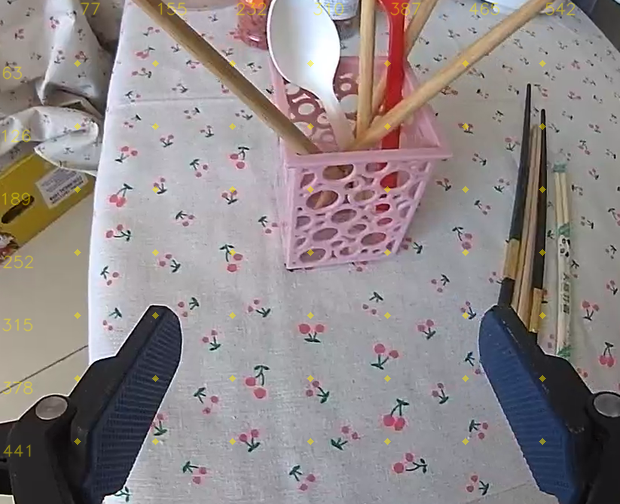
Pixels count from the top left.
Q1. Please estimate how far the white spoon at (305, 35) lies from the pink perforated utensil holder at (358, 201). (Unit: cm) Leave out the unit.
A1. 8.7

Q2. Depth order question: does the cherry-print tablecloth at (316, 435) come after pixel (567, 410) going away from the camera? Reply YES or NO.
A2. YES

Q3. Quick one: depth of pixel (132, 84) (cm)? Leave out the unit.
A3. 34.0

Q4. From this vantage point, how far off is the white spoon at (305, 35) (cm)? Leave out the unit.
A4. 20.7

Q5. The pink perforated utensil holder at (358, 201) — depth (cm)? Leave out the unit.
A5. 23.0

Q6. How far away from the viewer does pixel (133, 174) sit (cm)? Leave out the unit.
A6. 29.7

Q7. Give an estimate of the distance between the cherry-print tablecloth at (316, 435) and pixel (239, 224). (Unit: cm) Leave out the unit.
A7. 13.7

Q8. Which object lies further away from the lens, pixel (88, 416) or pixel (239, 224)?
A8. pixel (239, 224)

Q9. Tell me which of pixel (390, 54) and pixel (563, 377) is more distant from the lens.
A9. pixel (390, 54)

